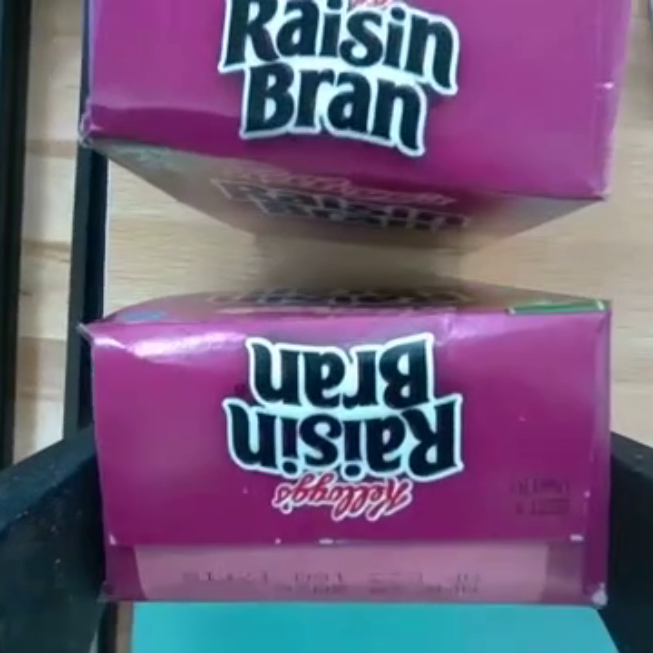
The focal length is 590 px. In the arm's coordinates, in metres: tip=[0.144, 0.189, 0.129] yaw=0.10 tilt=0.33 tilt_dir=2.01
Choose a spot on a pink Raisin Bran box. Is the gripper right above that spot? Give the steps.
Pink Raisin Bran box: at (352, 436)
Going straight down, the gripper lands at: (342, 434)
Gap right in the image ≈ 0.002 m
Gap up in the image ≈ 0.008 m
Image right, in the arm's axes = (cos(yaw), sin(yaw)) = (cos(0.10), sin(0.10)) = (0.995, 0.100)
Image up, in the arm's axes = (-sin(yaw), cos(yaw)) = (-0.100, 0.995)
Move = gap right × image right + gap up × image up = 0.002 × (0.995, 0.100) + 0.008 × (-0.100, 0.995) = (0.001, 0.008) m
New position = tip + move = (0.144, 0.189) + (0.001, 0.008) = (0.145, 0.197) m
Length of the move = √(0.001² + 0.008²) = 0.008 m
Lined up (within 0.02 m)? 0.008 < 0.02, so yes
